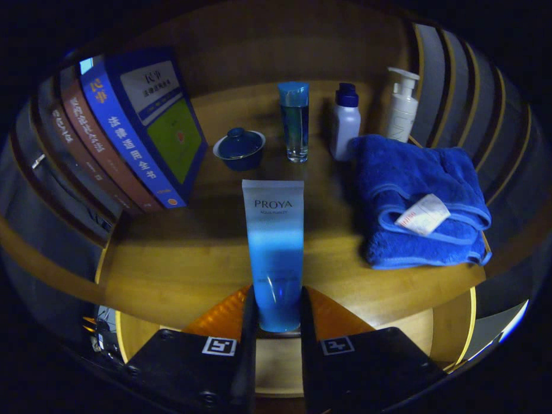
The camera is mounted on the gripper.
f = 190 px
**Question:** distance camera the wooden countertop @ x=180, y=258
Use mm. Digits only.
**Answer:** 202

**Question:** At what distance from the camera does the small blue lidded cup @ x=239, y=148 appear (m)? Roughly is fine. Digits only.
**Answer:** 0.24

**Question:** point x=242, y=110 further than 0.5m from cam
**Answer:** no

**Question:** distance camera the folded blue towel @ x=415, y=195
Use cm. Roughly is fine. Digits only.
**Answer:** 14

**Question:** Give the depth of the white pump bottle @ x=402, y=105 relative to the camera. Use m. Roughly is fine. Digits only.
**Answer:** 0.19

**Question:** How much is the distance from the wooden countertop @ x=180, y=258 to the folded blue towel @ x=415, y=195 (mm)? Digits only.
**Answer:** 259

